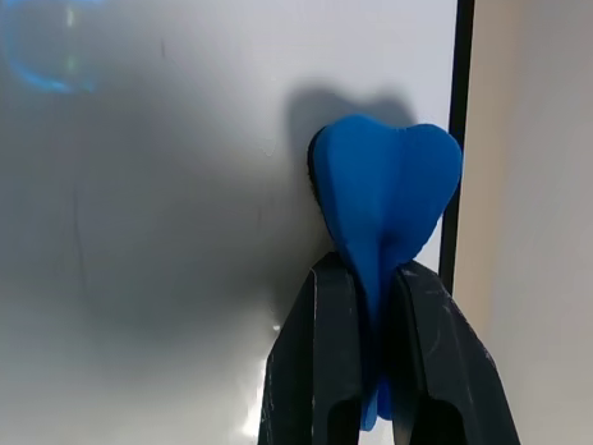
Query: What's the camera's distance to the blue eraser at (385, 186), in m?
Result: The blue eraser at (385, 186) lies at roughly 0.119 m from the camera.
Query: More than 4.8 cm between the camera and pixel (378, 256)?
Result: Yes.
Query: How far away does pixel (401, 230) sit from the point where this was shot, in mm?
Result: From the viewpoint of this photo, pixel (401, 230) is 117 mm away.
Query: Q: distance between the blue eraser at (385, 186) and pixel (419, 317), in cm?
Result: As the crow flies, the blue eraser at (385, 186) to pixel (419, 317) is 3.7 cm.
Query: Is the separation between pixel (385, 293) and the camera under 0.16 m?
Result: Yes.
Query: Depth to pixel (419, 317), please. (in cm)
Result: Measured from the camera, pixel (419, 317) is 9.4 cm away.
